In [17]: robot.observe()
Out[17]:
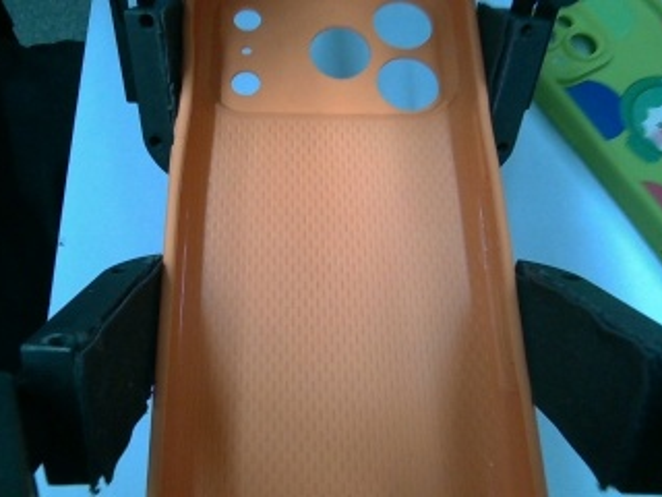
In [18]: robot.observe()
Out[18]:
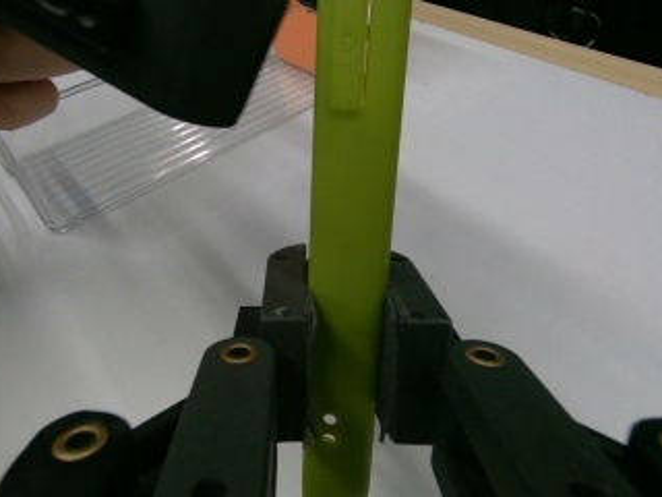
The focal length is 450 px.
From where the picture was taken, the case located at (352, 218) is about 7.7 centimetres away.
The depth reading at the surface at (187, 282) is 22.0 centimetres.
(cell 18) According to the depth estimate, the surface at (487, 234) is 24.1 centimetres from the camera.
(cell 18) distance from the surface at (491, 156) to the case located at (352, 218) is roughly 23.8 centimetres
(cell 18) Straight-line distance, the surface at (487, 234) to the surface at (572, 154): 9.6 centimetres.
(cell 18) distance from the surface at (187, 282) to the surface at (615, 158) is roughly 26.0 centimetres
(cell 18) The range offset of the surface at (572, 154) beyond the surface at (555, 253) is 5.6 centimetres.
